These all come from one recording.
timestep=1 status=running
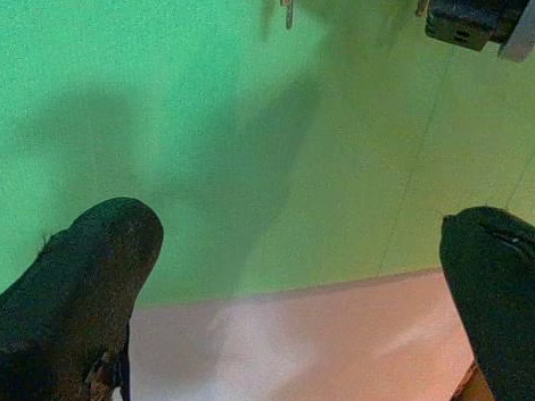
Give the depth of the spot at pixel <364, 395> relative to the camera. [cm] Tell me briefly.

It's roughly 53.9 cm from the lens.

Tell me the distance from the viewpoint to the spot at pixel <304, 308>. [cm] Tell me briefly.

40.7 cm, roughly.

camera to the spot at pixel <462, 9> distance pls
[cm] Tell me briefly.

The depth is 17.0 cm.

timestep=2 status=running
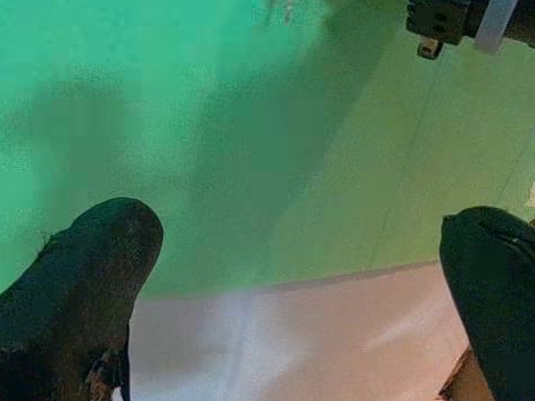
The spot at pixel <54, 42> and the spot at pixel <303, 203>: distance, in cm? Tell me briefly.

I'd say 19.4 cm.

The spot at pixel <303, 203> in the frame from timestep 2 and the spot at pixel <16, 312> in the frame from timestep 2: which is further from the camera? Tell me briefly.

The spot at pixel <303, 203> in the frame from timestep 2 sits farther back.

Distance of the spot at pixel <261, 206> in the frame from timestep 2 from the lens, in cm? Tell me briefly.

Depth: 32.8 cm.

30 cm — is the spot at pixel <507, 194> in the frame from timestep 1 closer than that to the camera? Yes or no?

no

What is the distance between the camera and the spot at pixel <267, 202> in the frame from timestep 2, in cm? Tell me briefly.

Roughly 32.8 cm from the viewpoint.

